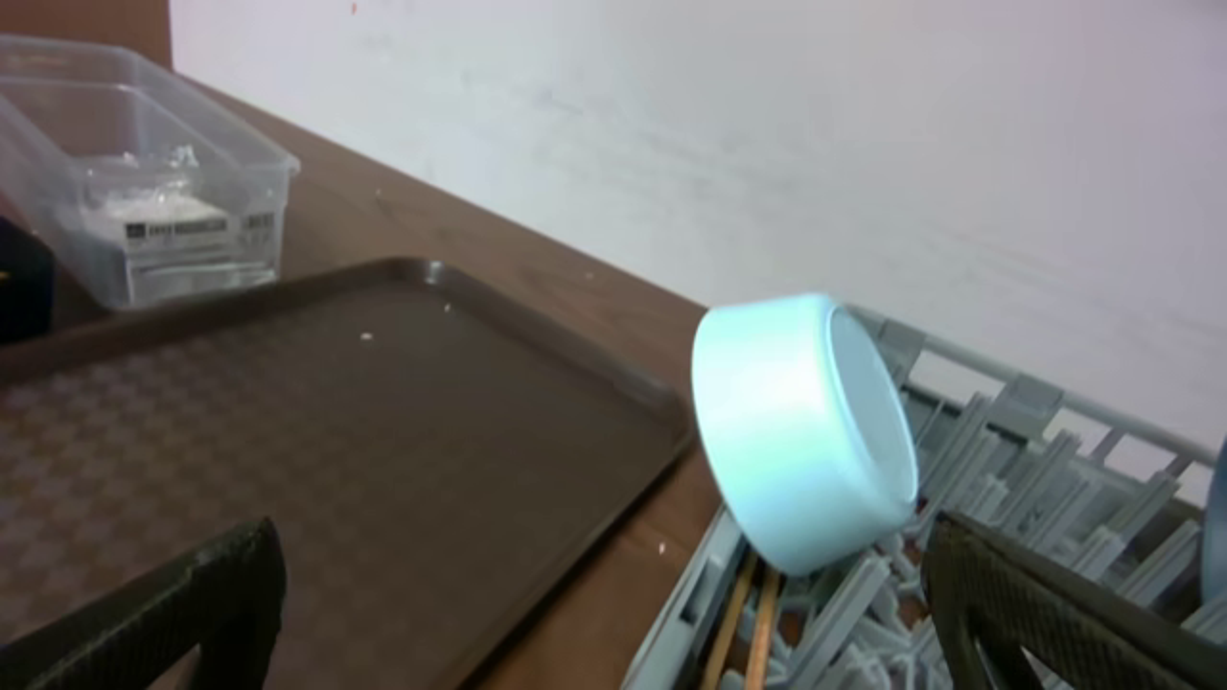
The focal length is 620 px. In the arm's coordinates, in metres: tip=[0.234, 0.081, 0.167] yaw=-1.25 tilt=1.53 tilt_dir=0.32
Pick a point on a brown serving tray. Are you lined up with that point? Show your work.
Brown serving tray: pixel (359, 403)
Where the gripper would land if lowered vertically: below the image
Gap right in the image ≈ -0.121 m
Gap up in the image ≈ 0.252 m
Image right, in the arm's axes = (cos(yaw), sin(yaw)) = (cos(-1.25), sin(-1.25)) = (0.315, -0.949)
Image up, in the arm's axes = (-sin(yaw), cos(yaw)) = (0.949, 0.315)
Move = gap right × image right + gap up × image up = -0.121 × (0.315, -0.949) + 0.252 × (0.949, 0.315) = (0.201, 0.194) m
Goal = tip + move = (0.234, 0.081) + (0.201, 0.194) = (0.435, 0.275) m
Length of the move = √(0.201² + 0.194²) = 0.279 m
Lined up (within 0.02 m)? 0.279 ≥ 0.02, so no
